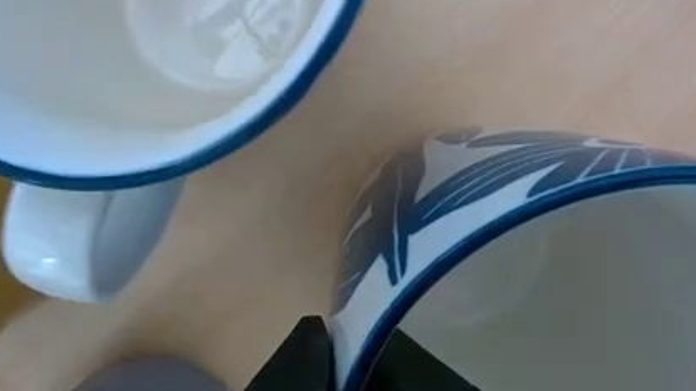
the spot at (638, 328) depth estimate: 0.15 meters.
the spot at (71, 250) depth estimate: 0.09 meters.
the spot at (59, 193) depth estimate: 0.09 meters.
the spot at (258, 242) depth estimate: 0.19 meters.
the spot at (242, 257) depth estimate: 0.19 meters.
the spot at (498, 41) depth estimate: 0.18 meters.
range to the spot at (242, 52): 0.16 meters.
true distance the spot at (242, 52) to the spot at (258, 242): 0.07 meters.
